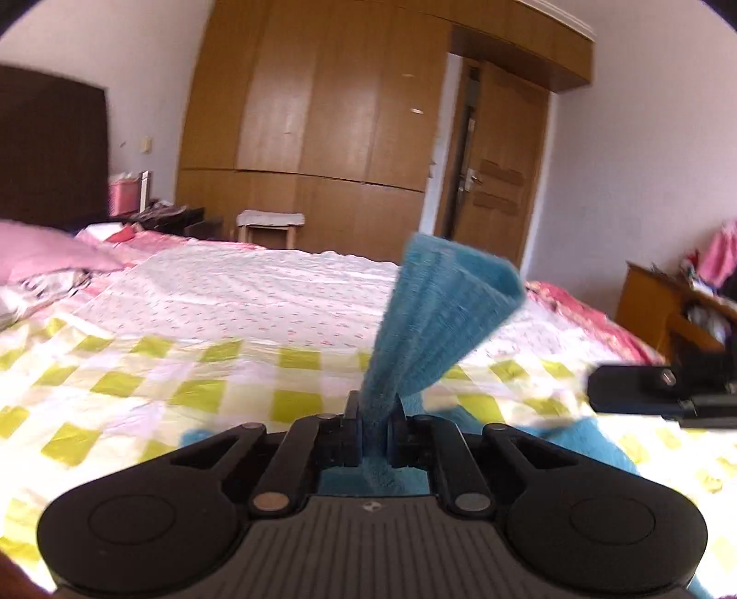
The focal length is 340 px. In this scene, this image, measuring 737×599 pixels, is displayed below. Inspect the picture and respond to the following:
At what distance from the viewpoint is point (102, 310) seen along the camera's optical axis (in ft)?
1.63

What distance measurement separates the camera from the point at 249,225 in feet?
5.73

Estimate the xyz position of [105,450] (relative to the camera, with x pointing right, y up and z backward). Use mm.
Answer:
(-235, -115, -220)

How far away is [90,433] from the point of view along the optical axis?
23.0cm

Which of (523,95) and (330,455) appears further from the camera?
(523,95)

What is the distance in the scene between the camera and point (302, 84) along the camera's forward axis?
1.75m

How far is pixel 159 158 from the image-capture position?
1604 millimetres

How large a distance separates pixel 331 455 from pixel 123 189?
1538 millimetres

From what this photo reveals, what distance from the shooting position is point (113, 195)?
3.458ft

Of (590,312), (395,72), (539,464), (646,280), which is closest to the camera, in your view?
(539,464)

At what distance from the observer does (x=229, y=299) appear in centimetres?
64.2

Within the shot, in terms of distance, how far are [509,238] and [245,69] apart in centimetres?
250.7

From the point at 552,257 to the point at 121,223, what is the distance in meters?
2.98

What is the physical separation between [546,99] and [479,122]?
34.54 inches

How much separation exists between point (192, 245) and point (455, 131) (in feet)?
7.59

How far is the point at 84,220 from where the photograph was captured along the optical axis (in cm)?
90.0

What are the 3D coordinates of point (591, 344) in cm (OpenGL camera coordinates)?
(54.7, -6.0, -72.8)

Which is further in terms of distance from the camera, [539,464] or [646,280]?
[646,280]

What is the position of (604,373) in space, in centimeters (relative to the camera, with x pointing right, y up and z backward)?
(9.1, -2.1, -11.1)

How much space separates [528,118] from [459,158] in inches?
32.08

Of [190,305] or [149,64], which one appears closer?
[190,305]

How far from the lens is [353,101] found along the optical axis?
1.83 meters

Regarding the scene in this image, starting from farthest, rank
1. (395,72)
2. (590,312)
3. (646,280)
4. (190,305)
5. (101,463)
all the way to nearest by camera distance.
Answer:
1. (395,72)
2. (646,280)
3. (590,312)
4. (190,305)
5. (101,463)
